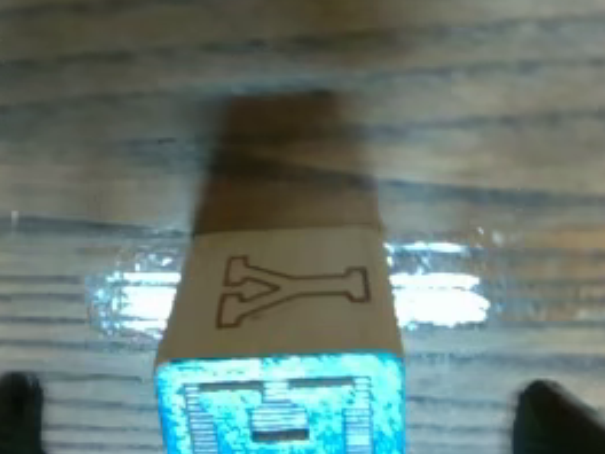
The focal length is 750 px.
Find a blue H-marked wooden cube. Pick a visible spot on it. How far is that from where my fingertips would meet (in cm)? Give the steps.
Where the fingertips would meet: at (296, 417), depth: about 9.5 cm
Blue H-marked wooden cube: at (283, 377), depth: about 8.7 cm
Ahead = object depth - fingertip depth = 8.7 - 9.5 = -0.8 cm
Right of the fingertips: about -0.2 cm
Down from the fingertips: about -0.8 cm
Total distance = sqrt(ahead^2 + right^2 + down^2) = sqrt((-0.8)^2 + (-0.2)^2 + (-0.8)^2) = 1.1 cm
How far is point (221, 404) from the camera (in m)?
0.088
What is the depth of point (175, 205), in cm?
11.3
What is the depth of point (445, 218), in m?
0.114
